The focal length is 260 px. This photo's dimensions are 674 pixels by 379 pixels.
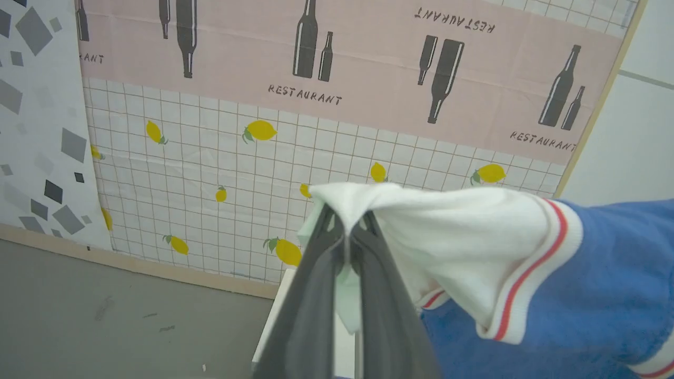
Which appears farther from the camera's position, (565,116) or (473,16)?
(565,116)

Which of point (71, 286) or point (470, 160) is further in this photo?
point (71, 286)

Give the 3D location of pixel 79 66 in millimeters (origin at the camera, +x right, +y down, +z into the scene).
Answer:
(-622, -273, 586)

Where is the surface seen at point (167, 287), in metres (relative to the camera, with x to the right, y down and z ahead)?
(-0.534, 0.345, 0.793)

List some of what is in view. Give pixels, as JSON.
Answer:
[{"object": "white sleeve", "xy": [463, 236]}, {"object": "garment", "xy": [590, 295]}]

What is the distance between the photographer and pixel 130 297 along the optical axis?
743mm

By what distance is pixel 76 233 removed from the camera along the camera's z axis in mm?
765

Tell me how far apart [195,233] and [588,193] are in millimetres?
1105

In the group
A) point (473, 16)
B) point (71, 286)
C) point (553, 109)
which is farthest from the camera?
point (71, 286)

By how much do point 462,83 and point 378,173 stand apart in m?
0.279

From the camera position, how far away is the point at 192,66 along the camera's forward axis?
1.893 feet

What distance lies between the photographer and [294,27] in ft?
1.788

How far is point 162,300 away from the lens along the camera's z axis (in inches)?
29.49

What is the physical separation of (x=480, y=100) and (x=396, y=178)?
26.1 cm

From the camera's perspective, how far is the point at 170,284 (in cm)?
80.4

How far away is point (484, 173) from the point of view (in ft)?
2.103

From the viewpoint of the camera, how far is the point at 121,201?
28.09 inches

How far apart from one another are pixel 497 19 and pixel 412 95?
9.04 inches
